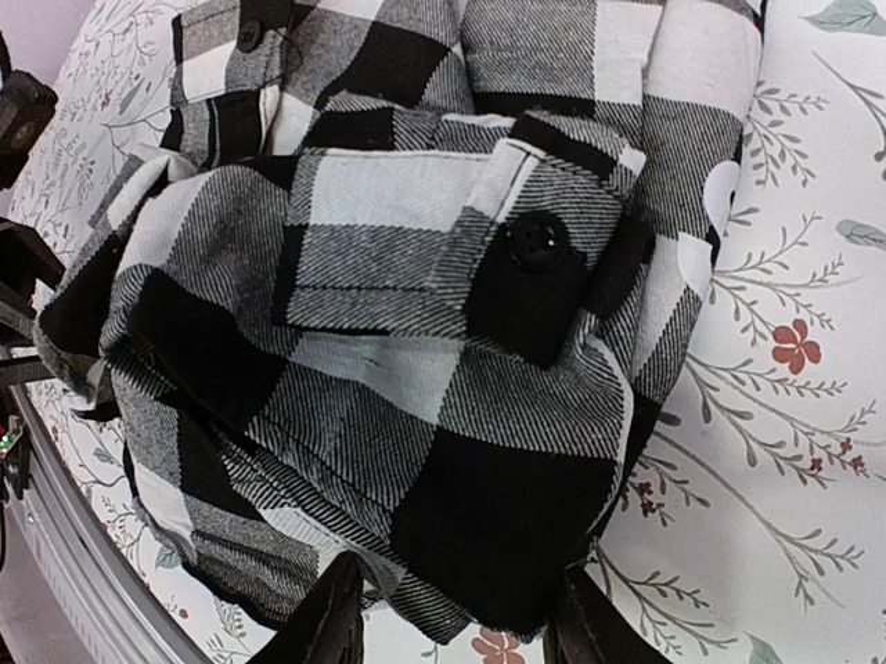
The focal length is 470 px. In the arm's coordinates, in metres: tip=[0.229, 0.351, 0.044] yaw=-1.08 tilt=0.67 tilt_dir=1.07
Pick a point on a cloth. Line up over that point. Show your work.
Cloth: pixel (382, 314)
Where the gripper would land: (451, 571)
Offset right in the picture ~ -0.009 m
Offset up in the picture ~ 0.055 m
Picture right, in the arm's axes = (cos(yaw), sin(yaw)) = (cos(-1.08), sin(-1.08)) = (0.471, -0.882)
Picture up, in the arm's axes = (-sin(yaw), cos(yaw)) = (0.882, 0.471)
Move = offset right * picture right + offset up * picture up = -0.009 * (0.471, -0.882) + 0.055 * (0.882, 0.471) = (0.044, 0.034) m
New position = tip + move = (0.229, 0.351) + (0.044, 0.034) = (0.273, 0.385) m
Length of the move = sqrt(0.044**2 + 0.034**2) = 0.056 m
Already lined up (within 0.02 m)? 0.056 >= 0.02, so no
